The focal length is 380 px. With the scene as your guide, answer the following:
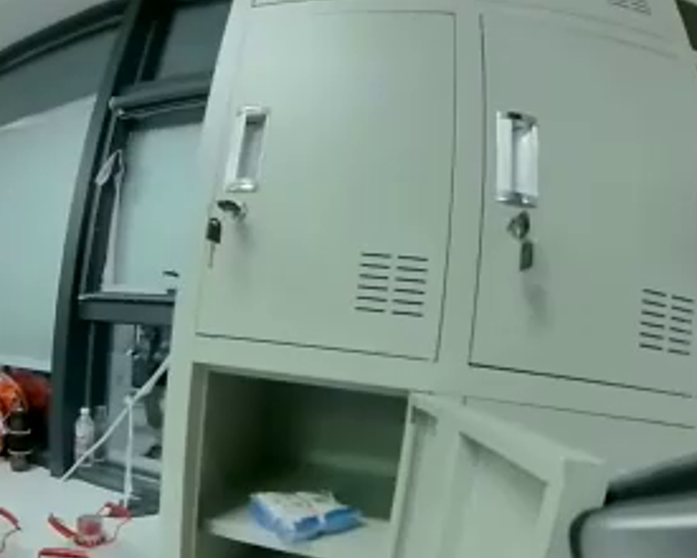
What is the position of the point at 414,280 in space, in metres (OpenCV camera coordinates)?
(0.066, 0.000, 0.389)

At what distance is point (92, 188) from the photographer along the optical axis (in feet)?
4.38

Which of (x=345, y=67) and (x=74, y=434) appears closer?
(x=345, y=67)

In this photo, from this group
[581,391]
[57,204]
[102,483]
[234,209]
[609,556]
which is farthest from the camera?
[57,204]

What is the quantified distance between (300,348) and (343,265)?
9.8 cm

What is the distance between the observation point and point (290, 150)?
44.4 cm

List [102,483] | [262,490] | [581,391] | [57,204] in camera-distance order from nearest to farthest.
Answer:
[581,391] → [262,490] → [102,483] → [57,204]

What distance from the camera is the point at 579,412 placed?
1.096ft

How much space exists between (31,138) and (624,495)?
96.47 inches

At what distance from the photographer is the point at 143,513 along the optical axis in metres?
0.94

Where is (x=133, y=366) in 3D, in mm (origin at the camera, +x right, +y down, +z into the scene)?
(-853, 316, 1346)

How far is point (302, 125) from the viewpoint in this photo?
449 millimetres

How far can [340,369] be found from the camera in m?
0.38

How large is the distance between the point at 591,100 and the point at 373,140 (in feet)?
0.83

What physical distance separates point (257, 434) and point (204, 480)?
0.23 meters

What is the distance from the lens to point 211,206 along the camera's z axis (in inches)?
17.35

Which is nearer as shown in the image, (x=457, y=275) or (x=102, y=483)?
(x=457, y=275)

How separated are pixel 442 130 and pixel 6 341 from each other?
77.74 inches

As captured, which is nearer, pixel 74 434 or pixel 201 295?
pixel 201 295

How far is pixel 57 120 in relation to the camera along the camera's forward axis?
1618 mm

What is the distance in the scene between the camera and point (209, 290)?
418 millimetres

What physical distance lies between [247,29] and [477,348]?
50.9 cm

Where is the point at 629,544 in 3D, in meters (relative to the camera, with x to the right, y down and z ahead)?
(0.094, 0.078, 0.089)
